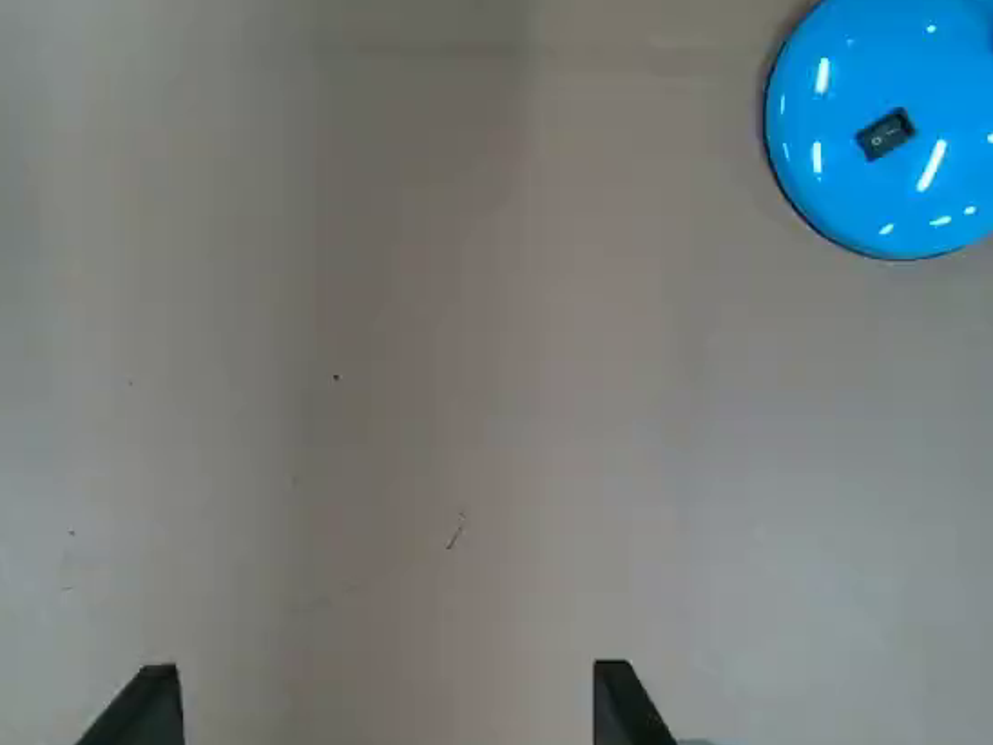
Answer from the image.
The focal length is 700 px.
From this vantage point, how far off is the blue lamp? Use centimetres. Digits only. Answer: 30.7
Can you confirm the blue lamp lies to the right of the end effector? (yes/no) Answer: Yes
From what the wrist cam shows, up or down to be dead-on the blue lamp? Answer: up
